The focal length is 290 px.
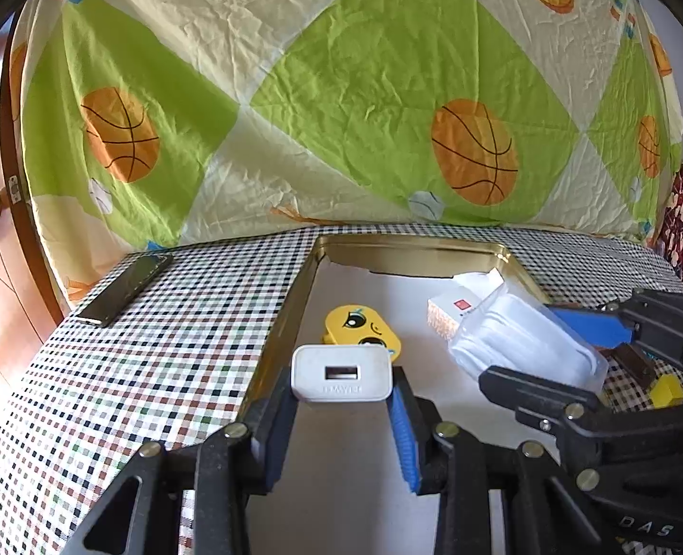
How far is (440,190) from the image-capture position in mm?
394

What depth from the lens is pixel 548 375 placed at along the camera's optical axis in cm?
10.7

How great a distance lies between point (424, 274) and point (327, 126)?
22.3 cm

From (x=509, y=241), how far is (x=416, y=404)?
0.407 meters

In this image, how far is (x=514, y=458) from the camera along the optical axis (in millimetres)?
60

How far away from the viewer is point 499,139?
1.151 feet

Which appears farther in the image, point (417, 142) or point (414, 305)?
point (417, 142)

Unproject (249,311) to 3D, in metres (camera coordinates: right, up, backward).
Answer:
(-0.087, -0.031, -0.267)

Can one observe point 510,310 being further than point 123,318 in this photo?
No

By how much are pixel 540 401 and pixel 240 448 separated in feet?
0.330

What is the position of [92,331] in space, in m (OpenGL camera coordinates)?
(-0.284, -0.054, -0.237)

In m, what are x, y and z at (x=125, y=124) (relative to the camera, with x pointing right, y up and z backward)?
(-0.302, 0.225, -0.284)

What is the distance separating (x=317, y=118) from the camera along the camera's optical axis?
0.334 m

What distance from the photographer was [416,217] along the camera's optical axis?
1.442ft

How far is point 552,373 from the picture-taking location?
0.106 m

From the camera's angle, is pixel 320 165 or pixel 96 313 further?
pixel 320 165

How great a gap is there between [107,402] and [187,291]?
16.4cm

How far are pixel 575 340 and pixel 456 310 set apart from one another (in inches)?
4.13

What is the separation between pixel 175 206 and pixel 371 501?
41.3cm

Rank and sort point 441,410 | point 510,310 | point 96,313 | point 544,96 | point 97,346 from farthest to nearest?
1. point 544,96
2. point 96,313
3. point 97,346
4. point 441,410
5. point 510,310

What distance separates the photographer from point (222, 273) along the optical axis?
0.334 metres

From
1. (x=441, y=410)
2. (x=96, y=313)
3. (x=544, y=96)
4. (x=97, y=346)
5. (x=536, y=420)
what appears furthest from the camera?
(x=544, y=96)

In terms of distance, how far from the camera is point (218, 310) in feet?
0.886
